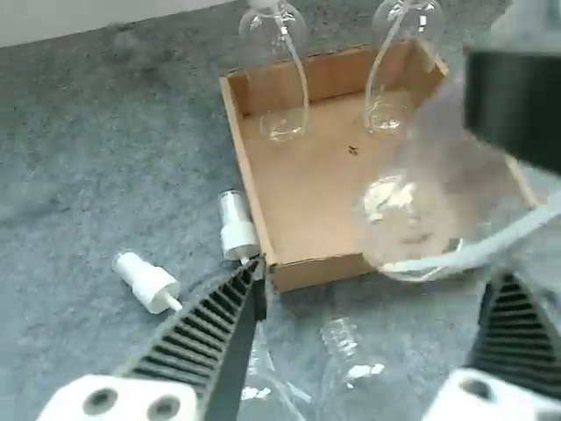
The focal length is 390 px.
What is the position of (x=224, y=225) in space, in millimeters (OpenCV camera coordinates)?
(-34, 9, 243)

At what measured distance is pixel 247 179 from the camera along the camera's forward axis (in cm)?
23.1

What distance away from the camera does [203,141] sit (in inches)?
11.81

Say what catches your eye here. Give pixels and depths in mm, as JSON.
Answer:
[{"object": "uncapped bottle", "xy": [345, 346], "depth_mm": 219}]

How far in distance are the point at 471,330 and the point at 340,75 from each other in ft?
0.641

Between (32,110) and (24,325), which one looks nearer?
(24,325)

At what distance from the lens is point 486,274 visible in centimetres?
23.7

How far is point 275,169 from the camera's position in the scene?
0.282m

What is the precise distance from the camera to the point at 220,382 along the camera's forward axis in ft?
0.283

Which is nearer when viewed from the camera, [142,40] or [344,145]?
[344,145]

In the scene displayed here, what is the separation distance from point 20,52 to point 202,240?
270 millimetres

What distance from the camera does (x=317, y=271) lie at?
21.8 centimetres

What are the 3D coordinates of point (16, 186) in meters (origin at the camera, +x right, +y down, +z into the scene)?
(-0.189, -0.017, 0.285)

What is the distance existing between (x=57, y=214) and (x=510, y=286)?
27.2 cm

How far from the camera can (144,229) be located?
0.263 meters

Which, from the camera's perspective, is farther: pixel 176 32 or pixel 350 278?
pixel 176 32

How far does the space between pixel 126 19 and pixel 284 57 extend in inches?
8.59

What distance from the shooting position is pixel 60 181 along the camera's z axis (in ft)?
0.938
